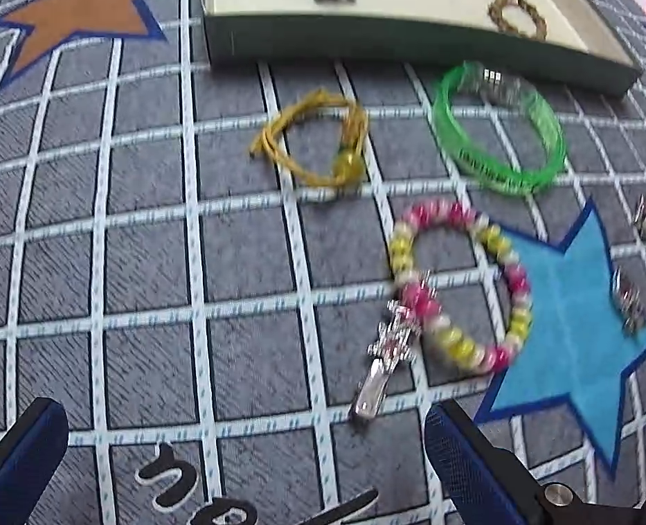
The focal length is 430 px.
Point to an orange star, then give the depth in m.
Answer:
(81,7), 0.210 m

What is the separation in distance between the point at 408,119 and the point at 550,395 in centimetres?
13.9

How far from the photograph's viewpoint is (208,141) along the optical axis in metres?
0.176

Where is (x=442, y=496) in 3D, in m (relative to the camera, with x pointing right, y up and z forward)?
(0.047, -0.083, 0.135)

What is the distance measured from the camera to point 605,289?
178 mm

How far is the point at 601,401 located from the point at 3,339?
0.256 meters

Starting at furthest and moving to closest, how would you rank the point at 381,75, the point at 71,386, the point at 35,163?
the point at 381,75, the point at 35,163, the point at 71,386

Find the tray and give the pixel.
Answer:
[413,38]

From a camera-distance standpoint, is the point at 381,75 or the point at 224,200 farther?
the point at 381,75

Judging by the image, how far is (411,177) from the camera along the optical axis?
182 millimetres

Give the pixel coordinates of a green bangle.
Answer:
(500, 128)

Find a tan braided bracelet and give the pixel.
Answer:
(517,14)

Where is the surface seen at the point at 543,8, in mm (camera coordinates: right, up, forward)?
(190, 203, 271)

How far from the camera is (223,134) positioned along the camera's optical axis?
179 mm

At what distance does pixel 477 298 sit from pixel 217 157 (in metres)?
0.122

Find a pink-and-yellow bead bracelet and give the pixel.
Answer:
(462, 284)

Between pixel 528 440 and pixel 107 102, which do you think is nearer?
pixel 528 440

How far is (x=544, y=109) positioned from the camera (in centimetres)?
20.0

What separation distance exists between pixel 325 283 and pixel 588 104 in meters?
0.222

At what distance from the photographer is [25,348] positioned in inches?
5.20

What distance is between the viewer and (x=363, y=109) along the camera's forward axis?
0.592ft

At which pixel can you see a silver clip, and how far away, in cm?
(386,360), 14.6 cm

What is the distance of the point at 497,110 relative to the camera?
20.9 centimetres
